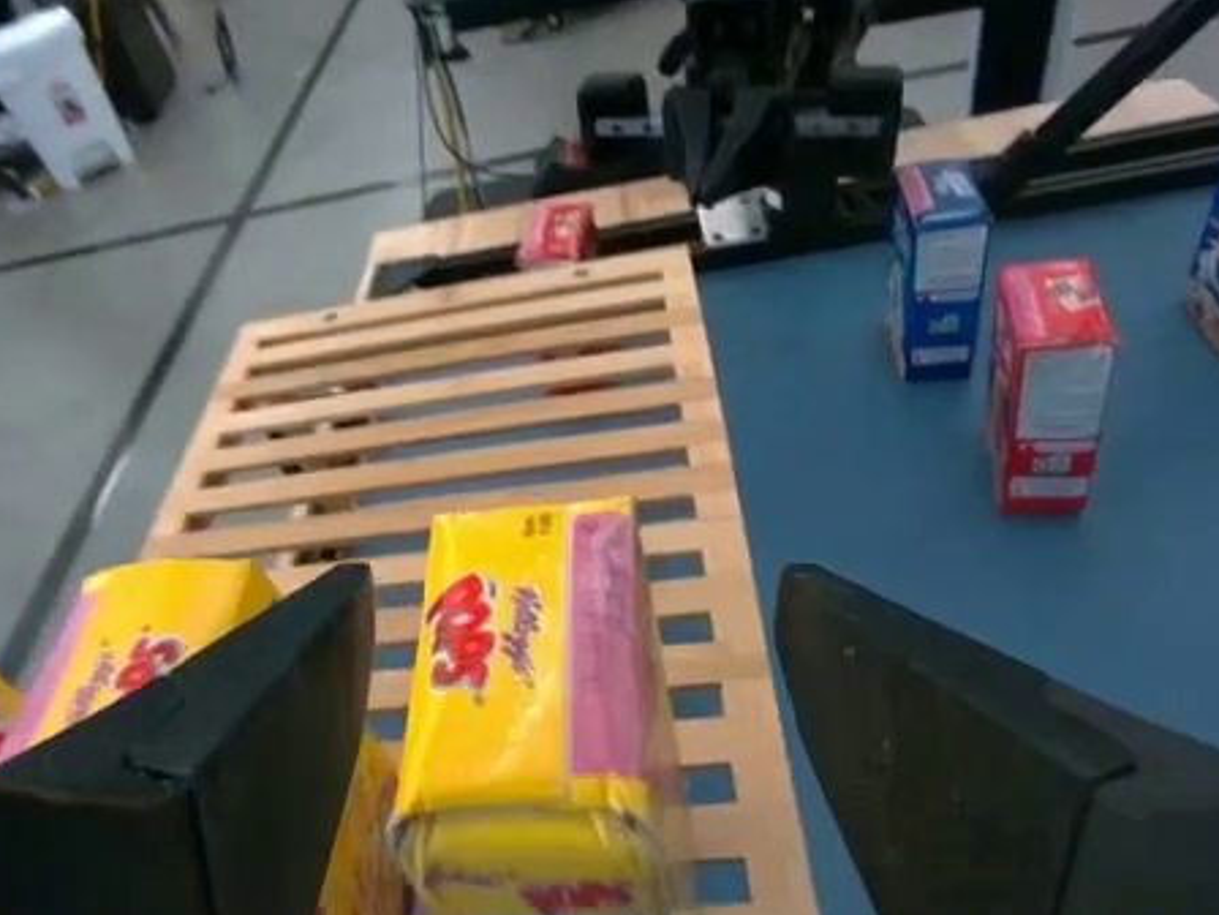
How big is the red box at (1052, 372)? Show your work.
Actual size ~ 13.3 cm
Edge pixels: (1042, 513), (1060, 263)
Size in the image = sqrt((1060 - 1042)**2 + (513 - 263)**2) = 251 px
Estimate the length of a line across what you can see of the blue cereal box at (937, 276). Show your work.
Actual size ~ 13.4 cm
Edge pixels: (930, 378), (945, 161)
Size in the image = sqrt((945 - 930)**2 + (378 - 161)**2) = 218 px
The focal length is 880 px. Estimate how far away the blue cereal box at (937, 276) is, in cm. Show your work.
Distance = focal length * actual size / size in the image = 880 * 13.4 / 218 = 54.1 cm
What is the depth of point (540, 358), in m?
0.42
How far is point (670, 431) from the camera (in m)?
0.36
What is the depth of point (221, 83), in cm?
426.4
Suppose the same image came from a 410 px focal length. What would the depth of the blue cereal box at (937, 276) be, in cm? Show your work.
Distance = focal length * actual size / size in the image = 410 * 13.4 / 218 = 25.2 cm
